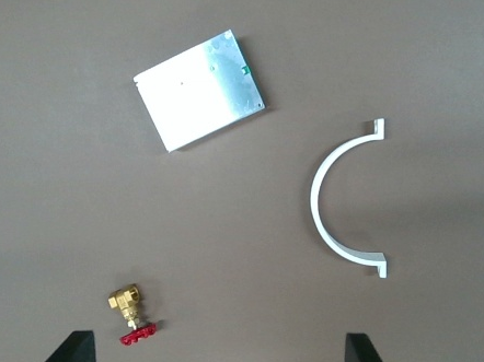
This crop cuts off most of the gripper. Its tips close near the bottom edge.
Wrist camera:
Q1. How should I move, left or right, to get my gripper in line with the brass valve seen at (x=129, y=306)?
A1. It's left for the brass valve seen at (x=129, y=306).

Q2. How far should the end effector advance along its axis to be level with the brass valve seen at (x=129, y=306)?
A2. The brass valve seen at (x=129, y=306) is 401 millimeters ahead.

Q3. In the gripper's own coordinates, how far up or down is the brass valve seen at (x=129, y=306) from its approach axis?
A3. The up/down move of the end effector in its own frame that lines it up with the brass valve seen at (x=129, y=306) is 124 millimeters down.

